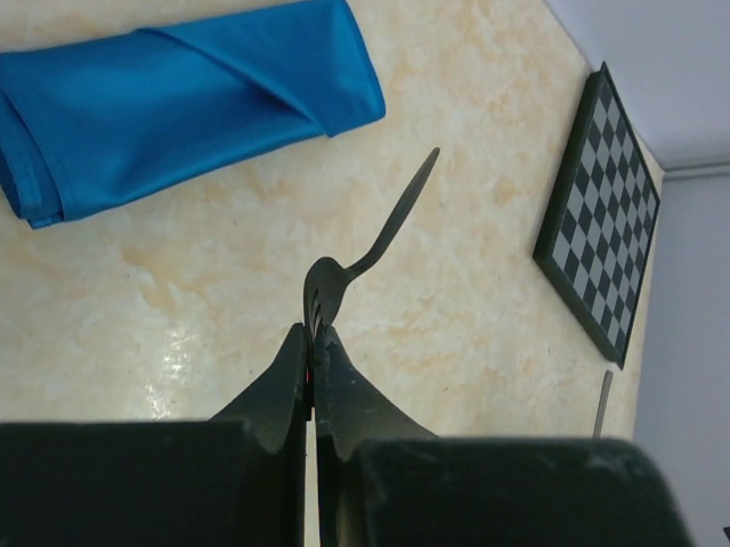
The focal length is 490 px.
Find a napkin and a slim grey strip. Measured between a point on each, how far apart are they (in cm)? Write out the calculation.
Napkin: pixel (164, 103), depth: about 26.6 cm
Slim grey strip: pixel (601, 405), depth: about 74.1 cm
Difference in the image plane: about 59.4 cm
Depth difference = 74.1 - 26.6 = 47.5 cm
Total distance = sqrt(difference in the image plane^2 + depth difference^2) = sqrt(59.4^2 + 47.5^2) = 76.1 cm
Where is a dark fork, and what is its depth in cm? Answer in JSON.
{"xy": [376, 239], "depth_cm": 40.7}
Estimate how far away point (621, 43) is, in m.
0.66
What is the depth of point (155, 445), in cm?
3.3
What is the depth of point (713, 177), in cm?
90.1
